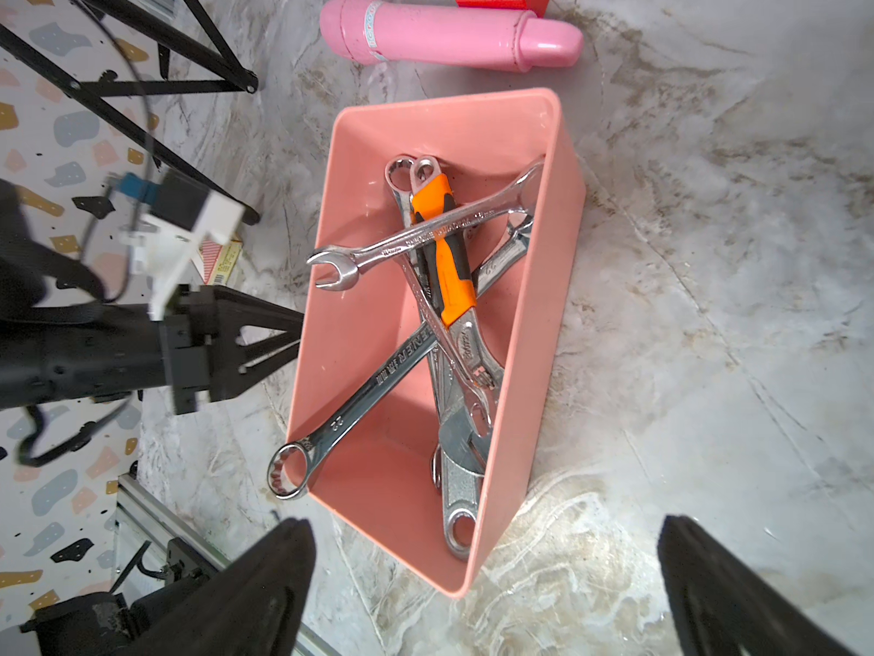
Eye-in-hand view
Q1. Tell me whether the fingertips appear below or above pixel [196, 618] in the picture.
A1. above

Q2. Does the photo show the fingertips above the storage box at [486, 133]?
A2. no

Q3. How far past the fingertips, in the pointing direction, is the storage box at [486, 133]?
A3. 17.3 cm

